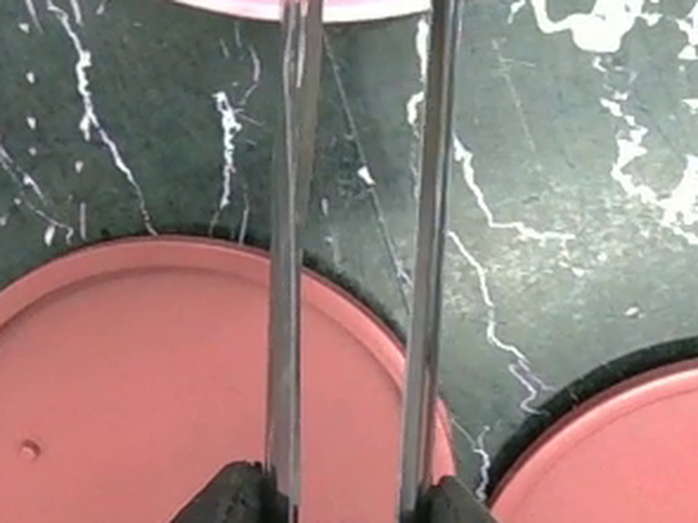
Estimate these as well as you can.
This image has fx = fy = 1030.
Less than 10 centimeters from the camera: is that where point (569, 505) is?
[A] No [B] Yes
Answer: A
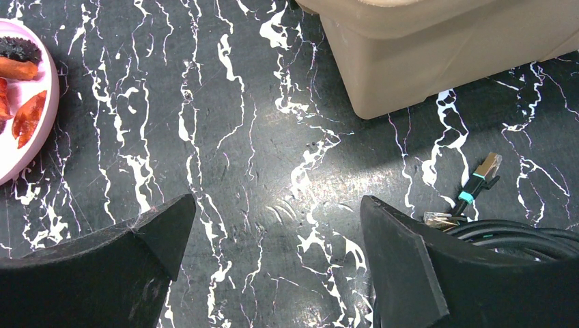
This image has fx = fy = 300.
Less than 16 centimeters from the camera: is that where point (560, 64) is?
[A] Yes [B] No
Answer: B
